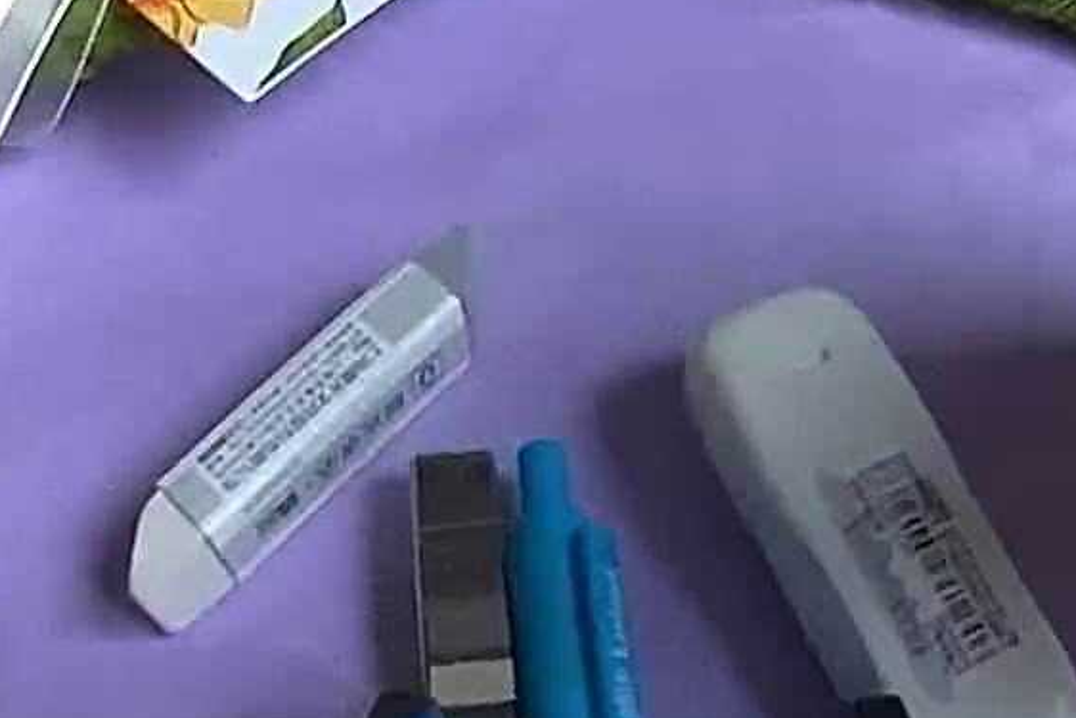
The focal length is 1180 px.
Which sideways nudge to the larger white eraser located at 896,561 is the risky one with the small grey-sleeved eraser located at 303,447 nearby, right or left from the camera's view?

Left.

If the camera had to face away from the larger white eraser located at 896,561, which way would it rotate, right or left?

Left.

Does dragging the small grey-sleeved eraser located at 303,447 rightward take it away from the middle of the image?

No.

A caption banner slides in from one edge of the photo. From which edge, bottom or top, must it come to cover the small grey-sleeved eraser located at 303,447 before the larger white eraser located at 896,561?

Top.

